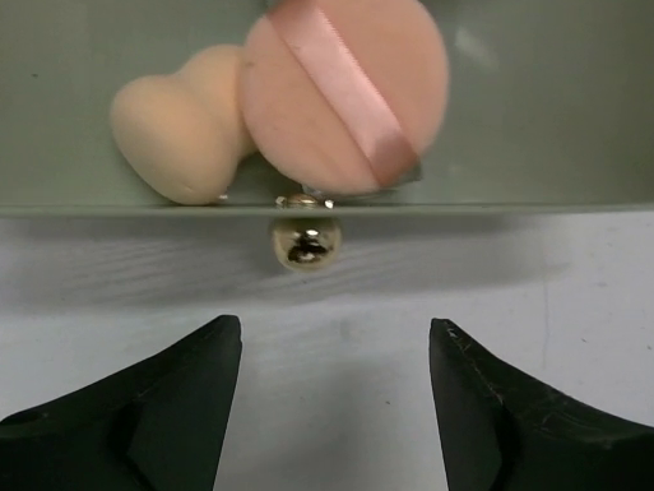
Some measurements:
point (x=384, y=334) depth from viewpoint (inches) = 7.9
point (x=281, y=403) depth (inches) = 7.5
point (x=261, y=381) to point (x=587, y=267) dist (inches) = 6.1
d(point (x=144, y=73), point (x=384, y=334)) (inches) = 5.2
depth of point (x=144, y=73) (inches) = 7.2
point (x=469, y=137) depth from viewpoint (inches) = 8.3
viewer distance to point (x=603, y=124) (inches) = 6.3
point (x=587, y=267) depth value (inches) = 8.8
